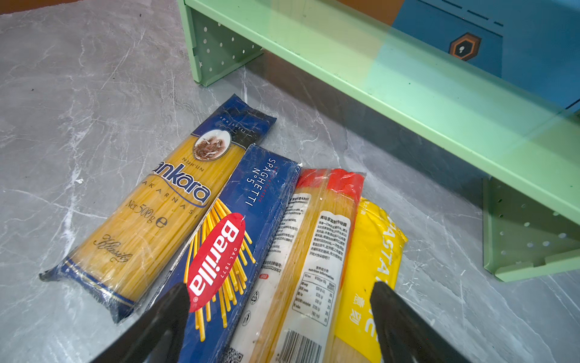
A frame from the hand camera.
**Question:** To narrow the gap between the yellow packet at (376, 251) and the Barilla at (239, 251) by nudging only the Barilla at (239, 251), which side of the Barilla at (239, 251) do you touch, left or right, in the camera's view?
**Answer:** left

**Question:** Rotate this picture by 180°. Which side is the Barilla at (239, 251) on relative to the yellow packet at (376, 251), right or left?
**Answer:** right

